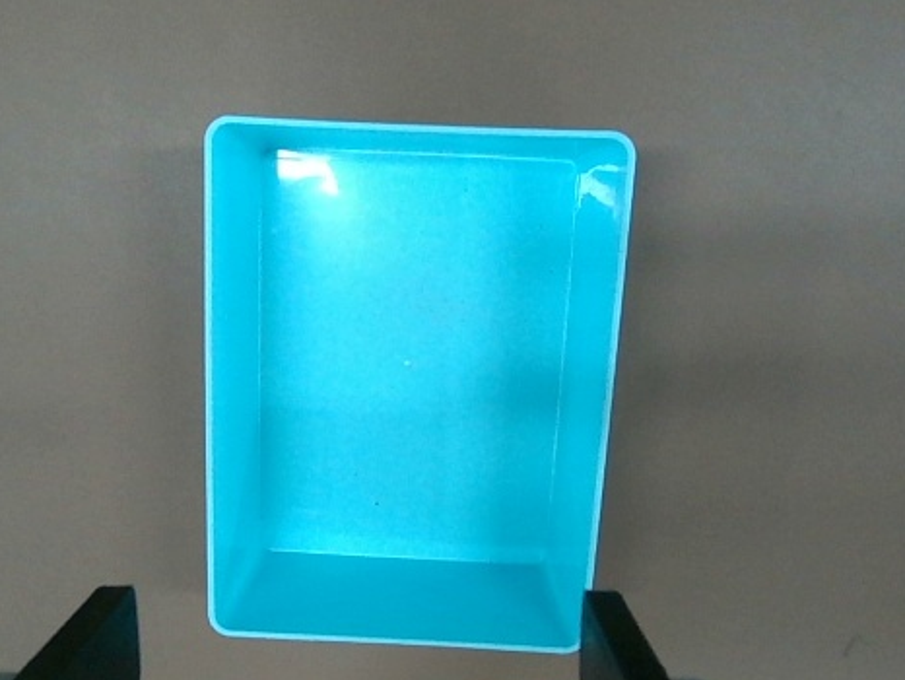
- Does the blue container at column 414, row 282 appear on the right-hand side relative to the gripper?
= yes
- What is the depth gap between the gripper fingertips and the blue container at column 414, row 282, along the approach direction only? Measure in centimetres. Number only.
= 37.7
